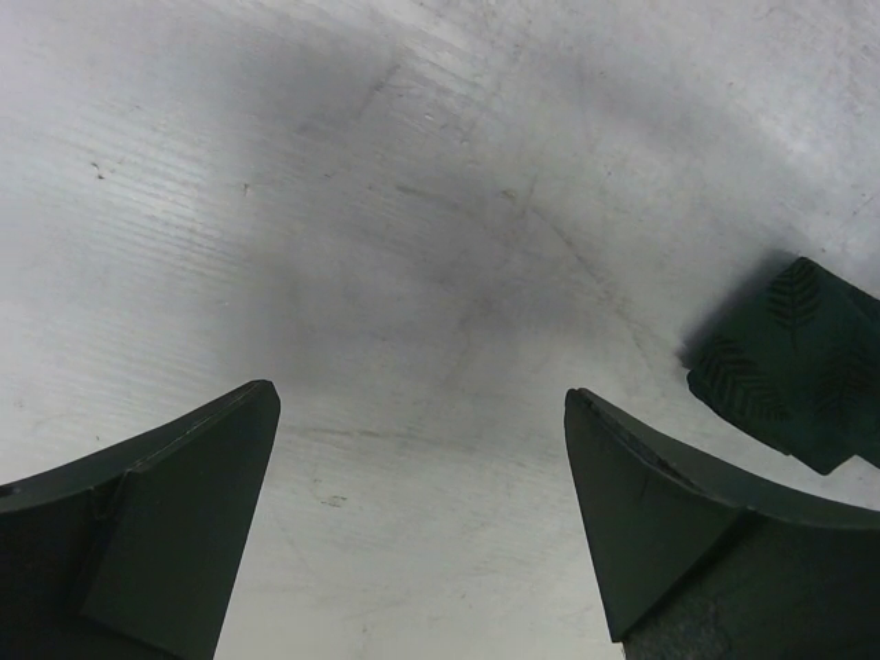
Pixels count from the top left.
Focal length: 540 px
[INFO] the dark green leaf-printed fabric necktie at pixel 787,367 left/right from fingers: right: 114 mm
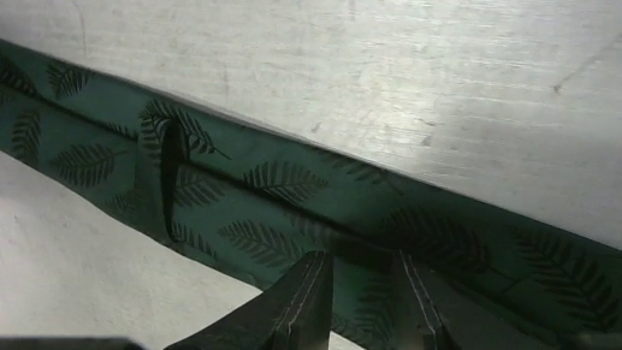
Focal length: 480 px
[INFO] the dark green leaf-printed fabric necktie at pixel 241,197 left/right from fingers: left: 40 mm
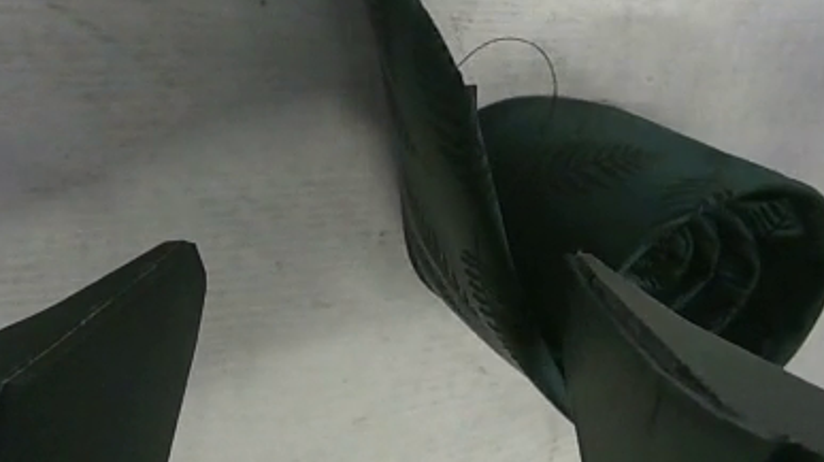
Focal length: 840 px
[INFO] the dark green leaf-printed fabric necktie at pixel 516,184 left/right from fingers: right: 29 mm
